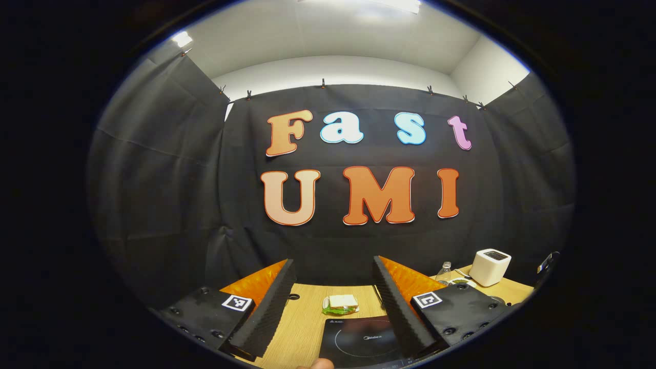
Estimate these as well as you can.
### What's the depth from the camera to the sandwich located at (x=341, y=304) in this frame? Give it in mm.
450 millimeters.

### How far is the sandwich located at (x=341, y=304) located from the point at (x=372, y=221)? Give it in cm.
It's about 43.0 centimeters.

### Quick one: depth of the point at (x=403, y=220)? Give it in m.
Maybe 0.685 meters.

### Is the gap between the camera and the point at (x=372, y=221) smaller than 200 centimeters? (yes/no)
Yes.

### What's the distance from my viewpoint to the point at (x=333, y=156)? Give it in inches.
Somewhere near 30.5 inches.

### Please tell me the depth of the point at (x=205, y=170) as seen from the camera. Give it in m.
It's about 0.652 meters away.

